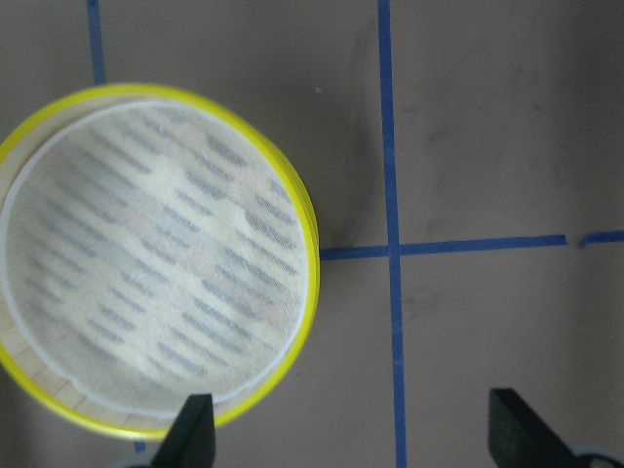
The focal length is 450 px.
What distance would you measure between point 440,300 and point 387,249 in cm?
6.8

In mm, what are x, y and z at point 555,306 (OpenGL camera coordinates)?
(215, -69, -408)

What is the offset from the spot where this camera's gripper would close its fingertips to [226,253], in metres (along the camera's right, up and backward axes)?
(-0.074, 0.044, -0.151)

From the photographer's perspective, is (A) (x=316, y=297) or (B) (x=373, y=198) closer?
(A) (x=316, y=297)

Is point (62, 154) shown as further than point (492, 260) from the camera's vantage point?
No

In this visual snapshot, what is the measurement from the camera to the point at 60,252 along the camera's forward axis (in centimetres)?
30.9

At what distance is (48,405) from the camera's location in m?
0.28

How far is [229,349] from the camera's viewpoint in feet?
1.05

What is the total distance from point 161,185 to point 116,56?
0.15m

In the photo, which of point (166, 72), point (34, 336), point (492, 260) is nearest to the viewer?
point (34, 336)

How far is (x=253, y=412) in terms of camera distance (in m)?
0.42

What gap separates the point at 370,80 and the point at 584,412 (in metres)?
0.37

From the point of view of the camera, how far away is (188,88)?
14.92 inches

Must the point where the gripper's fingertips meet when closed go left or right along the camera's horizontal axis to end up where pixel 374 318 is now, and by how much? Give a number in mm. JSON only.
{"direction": "right", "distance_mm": 41}

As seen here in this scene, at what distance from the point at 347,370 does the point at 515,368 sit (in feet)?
0.51

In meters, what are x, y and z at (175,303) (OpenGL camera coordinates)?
(-0.100, -0.051, -0.315)

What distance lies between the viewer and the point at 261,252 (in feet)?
1.01

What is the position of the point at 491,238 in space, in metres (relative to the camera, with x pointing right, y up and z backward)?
(0.154, -0.007, -0.399)

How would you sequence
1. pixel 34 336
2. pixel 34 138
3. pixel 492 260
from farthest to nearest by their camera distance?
pixel 492 260 > pixel 34 336 > pixel 34 138

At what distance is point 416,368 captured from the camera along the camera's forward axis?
1.359 ft

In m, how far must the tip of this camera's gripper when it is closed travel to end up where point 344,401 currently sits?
0.28

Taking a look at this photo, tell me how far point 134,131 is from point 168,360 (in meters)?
0.16

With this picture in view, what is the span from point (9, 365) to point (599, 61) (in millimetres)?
499

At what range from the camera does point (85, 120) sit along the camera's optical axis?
0.961 ft

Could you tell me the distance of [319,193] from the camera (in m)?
0.39

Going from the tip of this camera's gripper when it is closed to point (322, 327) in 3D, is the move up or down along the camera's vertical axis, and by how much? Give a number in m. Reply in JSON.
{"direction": "down", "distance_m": 0.027}

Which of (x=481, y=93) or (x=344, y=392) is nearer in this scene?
(x=481, y=93)
